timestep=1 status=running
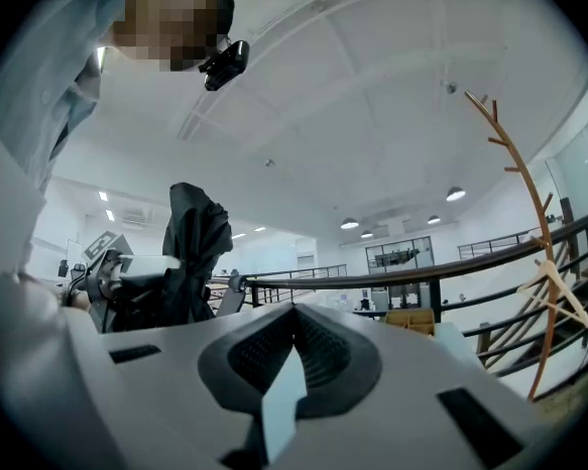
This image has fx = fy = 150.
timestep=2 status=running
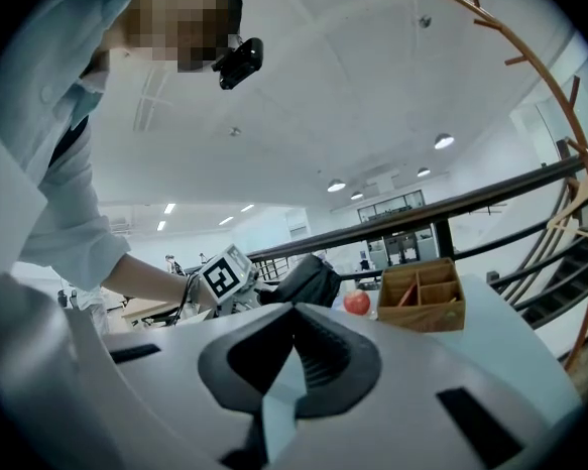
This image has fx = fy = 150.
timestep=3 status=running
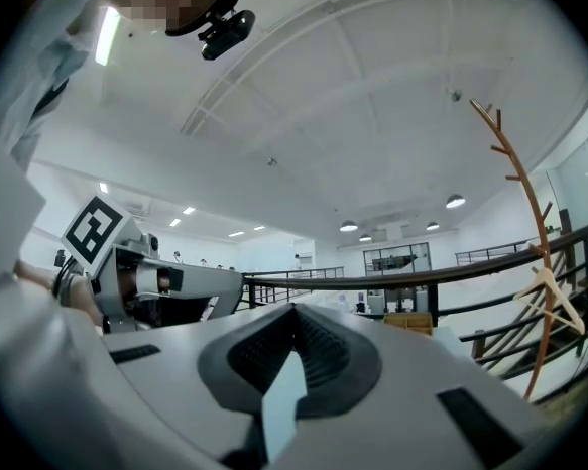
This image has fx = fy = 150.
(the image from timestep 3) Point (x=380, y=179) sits 13.0 ft from the camera.
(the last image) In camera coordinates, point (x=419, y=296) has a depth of 18.4 ft.
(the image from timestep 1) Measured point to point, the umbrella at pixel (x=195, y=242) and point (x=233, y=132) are 10.5 ft apart.
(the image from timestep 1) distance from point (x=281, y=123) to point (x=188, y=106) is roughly 5.3 ft
